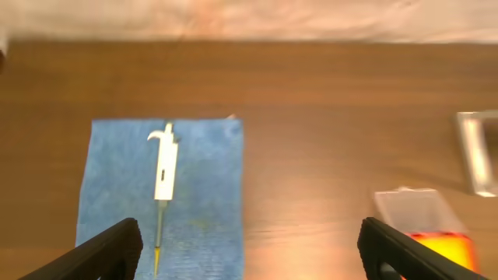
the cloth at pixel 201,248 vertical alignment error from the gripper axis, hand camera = down: 30.2 cm
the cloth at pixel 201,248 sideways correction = left: 9.4 cm
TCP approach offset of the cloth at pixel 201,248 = 24.2 cm
